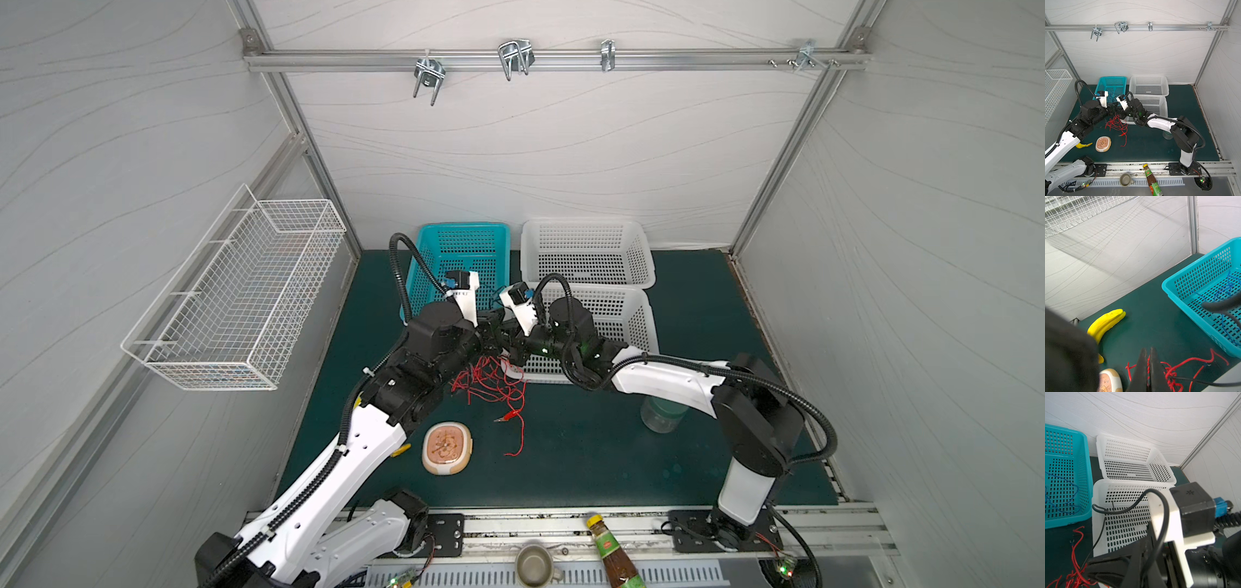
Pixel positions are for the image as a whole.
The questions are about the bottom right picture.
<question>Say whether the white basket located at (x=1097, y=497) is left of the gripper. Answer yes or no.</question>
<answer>yes</answer>
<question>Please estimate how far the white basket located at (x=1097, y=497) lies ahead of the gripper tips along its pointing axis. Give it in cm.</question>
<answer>20.1 cm</answer>
